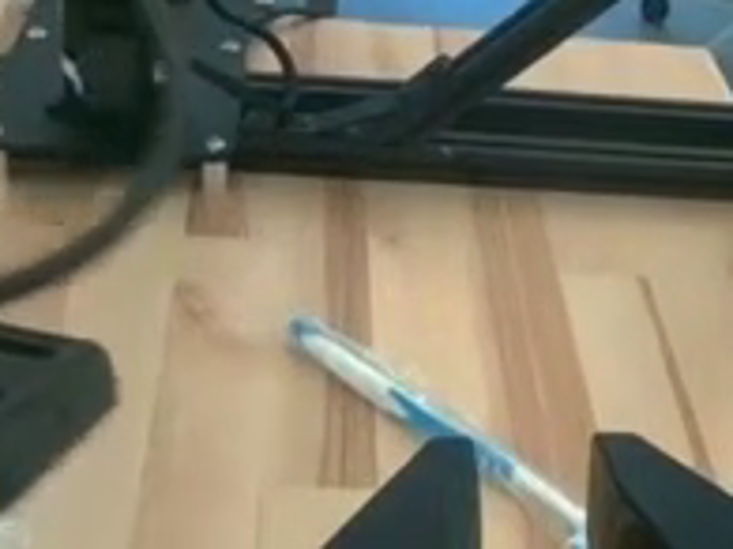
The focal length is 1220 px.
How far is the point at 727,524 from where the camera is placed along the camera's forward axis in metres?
0.08

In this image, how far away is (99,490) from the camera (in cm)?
44.6

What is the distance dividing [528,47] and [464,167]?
7.0cm

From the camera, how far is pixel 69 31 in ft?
1.94

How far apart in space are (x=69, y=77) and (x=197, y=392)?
208 millimetres

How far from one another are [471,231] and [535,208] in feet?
0.14

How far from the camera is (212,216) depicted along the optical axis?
593 mm

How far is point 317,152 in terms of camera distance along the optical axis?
624mm

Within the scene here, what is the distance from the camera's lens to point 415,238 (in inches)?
23.31

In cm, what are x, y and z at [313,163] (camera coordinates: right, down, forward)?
(-2.6, -5.7, 62.6)

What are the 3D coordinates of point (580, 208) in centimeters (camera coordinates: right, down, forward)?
(11.1, -3.4, 62.3)

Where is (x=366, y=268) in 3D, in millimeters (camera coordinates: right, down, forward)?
(1, -3, 568)

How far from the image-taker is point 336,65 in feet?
2.37

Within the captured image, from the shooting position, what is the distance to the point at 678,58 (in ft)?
2.54

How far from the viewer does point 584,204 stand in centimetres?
62.6
